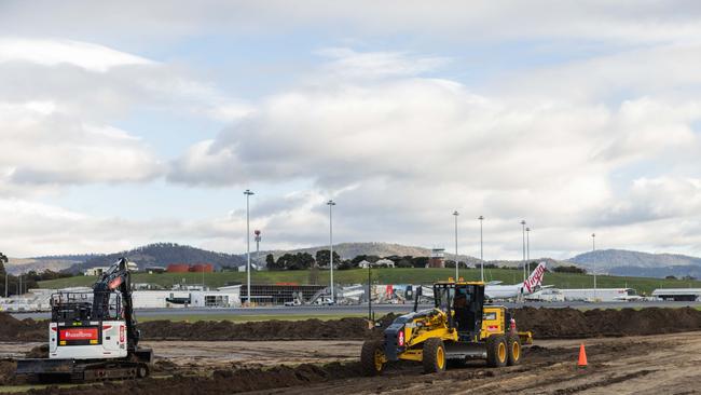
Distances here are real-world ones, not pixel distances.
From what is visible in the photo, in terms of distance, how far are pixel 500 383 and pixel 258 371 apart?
315 inches

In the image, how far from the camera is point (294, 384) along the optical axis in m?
29.7

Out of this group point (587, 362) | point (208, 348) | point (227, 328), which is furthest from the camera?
point (227, 328)

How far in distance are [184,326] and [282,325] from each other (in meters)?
7.88

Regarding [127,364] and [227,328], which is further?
[227,328]

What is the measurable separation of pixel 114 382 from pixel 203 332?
34.5 metres

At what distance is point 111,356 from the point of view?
99.2ft

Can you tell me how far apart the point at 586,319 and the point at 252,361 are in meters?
26.2

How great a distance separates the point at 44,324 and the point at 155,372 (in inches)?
1641

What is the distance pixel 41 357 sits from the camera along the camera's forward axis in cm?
3391

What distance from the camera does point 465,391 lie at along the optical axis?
25.6 m

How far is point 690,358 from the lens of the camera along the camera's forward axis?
35812mm

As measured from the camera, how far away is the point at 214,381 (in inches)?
1122

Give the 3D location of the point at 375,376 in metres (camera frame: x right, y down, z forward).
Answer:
(0.83, 5.85, 31.28)

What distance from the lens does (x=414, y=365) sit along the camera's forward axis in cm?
3466

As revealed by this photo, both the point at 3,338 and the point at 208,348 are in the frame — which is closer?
the point at 208,348

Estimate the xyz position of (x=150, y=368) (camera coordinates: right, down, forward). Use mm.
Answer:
(-6748, 5766, 32188)

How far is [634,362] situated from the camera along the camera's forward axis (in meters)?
34.4

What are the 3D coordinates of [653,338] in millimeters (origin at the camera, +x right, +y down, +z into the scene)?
(16297, 7582, 51406)

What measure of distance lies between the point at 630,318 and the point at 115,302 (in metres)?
37.3

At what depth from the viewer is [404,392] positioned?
2539 centimetres

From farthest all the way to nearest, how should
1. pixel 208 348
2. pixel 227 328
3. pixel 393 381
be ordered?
pixel 227 328 > pixel 208 348 > pixel 393 381

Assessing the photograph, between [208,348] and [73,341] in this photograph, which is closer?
[73,341]
